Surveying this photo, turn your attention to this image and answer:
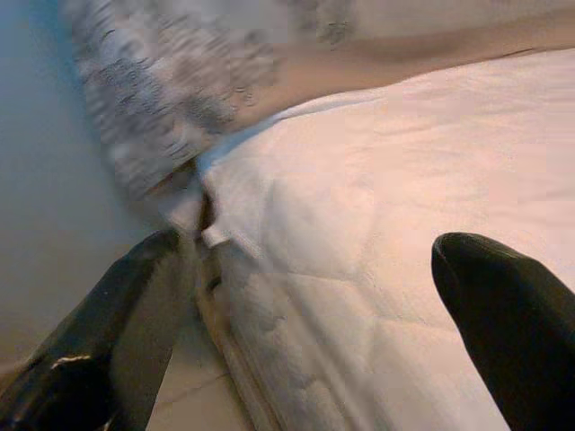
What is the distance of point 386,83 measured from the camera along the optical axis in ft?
1.747

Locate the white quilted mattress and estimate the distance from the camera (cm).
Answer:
[377, 224], 30.6 cm

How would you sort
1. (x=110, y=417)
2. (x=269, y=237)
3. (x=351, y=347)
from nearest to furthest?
(x=110, y=417), (x=351, y=347), (x=269, y=237)

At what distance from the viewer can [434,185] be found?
1.119 feet

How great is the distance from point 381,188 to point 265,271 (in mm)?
135

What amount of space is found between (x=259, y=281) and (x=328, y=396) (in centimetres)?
12.8

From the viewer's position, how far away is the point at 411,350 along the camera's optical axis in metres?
0.228

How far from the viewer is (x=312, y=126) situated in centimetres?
43.5

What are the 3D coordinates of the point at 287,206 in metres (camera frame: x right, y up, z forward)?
(-0.001, 0.005, 0.347)

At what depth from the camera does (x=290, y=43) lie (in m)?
0.459

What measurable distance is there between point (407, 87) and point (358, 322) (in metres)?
0.385

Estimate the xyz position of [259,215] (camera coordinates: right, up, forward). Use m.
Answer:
(-0.028, -0.004, 0.361)

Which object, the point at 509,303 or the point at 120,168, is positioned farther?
the point at 120,168

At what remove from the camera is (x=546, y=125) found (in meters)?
0.427

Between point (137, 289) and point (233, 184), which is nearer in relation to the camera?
point (137, 289)

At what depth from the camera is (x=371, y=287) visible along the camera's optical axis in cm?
26.6

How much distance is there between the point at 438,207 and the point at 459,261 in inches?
9.58

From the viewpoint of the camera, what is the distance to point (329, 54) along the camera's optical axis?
19.40 inches
